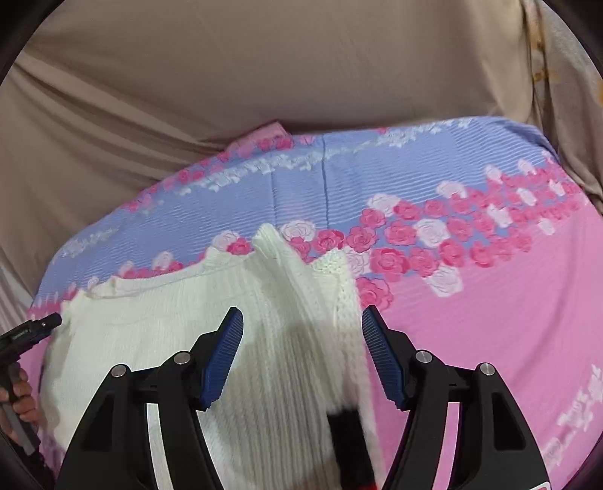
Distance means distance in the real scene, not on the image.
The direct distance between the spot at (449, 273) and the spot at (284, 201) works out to 19.8 cm.
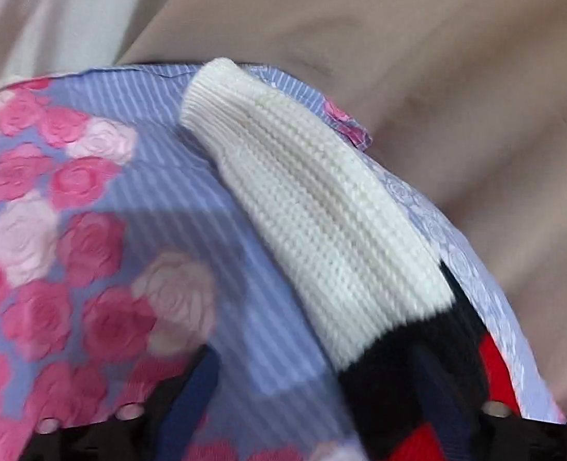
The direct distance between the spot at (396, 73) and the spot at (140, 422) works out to 27.6 cm.
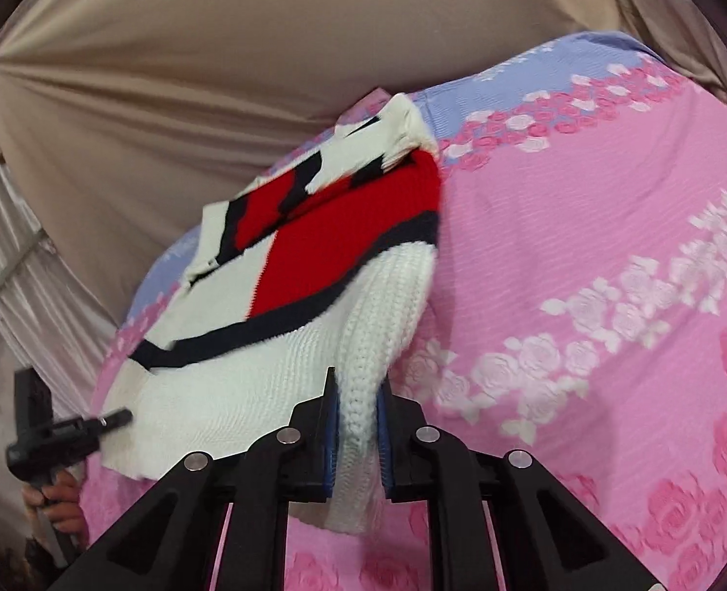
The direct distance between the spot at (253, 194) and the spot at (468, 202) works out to 37.6 cm.
